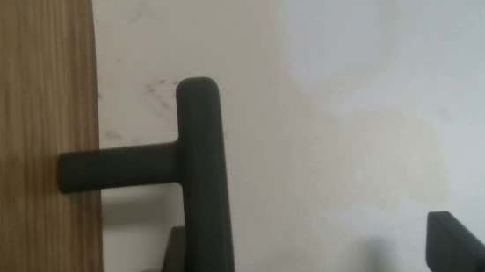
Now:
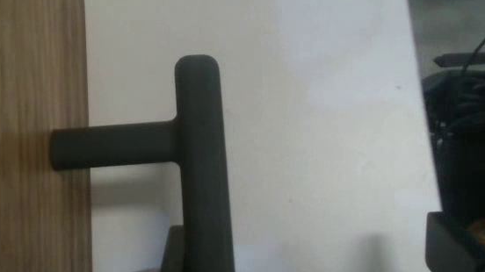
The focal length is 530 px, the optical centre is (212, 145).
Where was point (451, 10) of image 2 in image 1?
out of view
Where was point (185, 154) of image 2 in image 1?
moved
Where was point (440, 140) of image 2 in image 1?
out of view
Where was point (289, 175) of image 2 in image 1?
out of view
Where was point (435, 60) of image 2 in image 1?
out of view
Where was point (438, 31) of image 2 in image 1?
out of view
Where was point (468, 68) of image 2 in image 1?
out of view
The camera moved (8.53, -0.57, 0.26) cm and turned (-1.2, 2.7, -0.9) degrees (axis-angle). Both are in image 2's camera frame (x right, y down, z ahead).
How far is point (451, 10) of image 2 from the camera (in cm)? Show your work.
In image 1: out of view, so can't triangulate
Depth ≈ 82.3 cm
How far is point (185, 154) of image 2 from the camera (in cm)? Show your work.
In image 1: it moved, so can't triangulate
Depth ≈ 15.4 cm
